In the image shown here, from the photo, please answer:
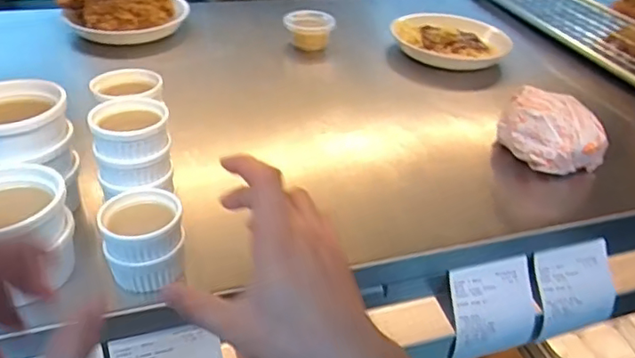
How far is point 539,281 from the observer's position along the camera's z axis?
1.684ft

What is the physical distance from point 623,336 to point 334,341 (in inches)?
28.92

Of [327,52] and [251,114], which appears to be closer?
[251,114]

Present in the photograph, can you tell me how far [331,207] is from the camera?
1.693ft

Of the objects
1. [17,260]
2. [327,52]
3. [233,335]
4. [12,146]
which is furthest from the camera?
[327,52]

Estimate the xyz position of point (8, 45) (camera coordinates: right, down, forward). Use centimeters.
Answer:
(-41.9, -18.1, 77.6)

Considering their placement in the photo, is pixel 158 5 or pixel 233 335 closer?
pixel 233 335

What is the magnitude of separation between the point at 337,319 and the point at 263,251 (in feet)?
0.19

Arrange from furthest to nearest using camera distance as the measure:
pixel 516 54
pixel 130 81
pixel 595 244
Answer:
pixel 516 54 > pixel 595 244 > pixel 130 81

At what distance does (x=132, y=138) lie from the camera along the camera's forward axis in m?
0.43

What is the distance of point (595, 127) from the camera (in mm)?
547

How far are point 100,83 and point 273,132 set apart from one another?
0.19 m

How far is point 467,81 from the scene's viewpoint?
30.05 inches

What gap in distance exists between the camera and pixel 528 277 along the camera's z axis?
51.1 cm

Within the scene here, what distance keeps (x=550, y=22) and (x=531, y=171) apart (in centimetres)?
45.8

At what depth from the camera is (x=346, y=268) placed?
0.37 meters

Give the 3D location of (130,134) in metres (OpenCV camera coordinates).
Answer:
(-0.140, -0.033, 0.429)

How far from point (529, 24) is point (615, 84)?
207 millimetres

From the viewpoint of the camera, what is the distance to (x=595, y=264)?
0.52m

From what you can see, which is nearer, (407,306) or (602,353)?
(407,306)

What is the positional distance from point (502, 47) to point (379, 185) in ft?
1.20

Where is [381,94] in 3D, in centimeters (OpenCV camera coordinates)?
(7.9, -10.4, 69.5)

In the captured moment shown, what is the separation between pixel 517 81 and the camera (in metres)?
0.98
